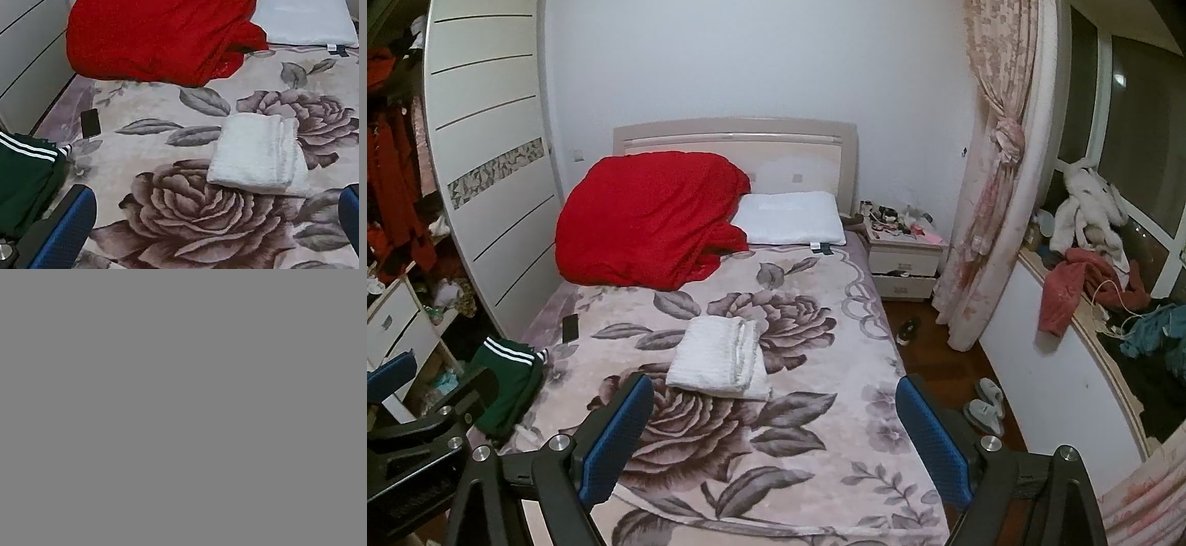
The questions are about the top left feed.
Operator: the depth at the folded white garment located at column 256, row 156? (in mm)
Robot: Approximately 782 mm.
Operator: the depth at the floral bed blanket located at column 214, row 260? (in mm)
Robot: Approximately 598 mm.
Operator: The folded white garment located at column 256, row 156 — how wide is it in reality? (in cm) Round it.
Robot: Approximately 25 cm.
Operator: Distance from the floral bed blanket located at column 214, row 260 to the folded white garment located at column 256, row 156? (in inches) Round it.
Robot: Approximately 12 in.
